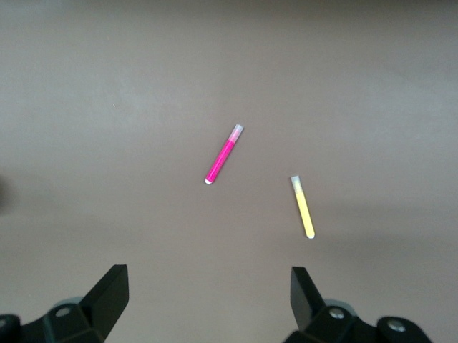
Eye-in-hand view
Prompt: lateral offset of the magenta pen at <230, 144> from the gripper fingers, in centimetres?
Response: Right 1.3 cm.

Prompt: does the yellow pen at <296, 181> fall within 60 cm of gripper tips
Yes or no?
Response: Yes.

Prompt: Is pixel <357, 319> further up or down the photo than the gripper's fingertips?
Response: Down.

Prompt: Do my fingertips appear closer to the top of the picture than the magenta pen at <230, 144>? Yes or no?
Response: No.

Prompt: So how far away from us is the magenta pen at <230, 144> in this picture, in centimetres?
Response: 55.0 cm.

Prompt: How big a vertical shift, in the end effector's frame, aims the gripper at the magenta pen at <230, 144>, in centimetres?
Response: Up 7.0 cm.

